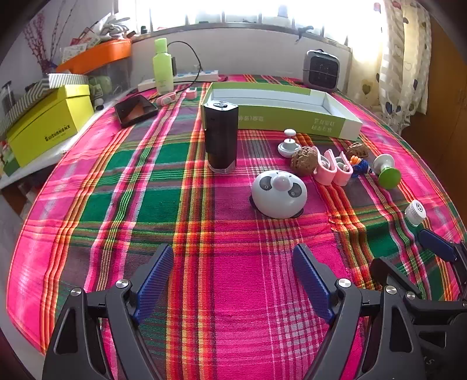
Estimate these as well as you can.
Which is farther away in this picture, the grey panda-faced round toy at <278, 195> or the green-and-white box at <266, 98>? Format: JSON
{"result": "green-and-white box"}

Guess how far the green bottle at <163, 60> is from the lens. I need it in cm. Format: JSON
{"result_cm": 31.1}

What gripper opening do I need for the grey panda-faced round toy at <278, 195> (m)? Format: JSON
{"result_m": 0.044}

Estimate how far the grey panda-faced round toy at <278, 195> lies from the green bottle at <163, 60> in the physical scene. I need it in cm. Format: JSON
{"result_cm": 42.5}

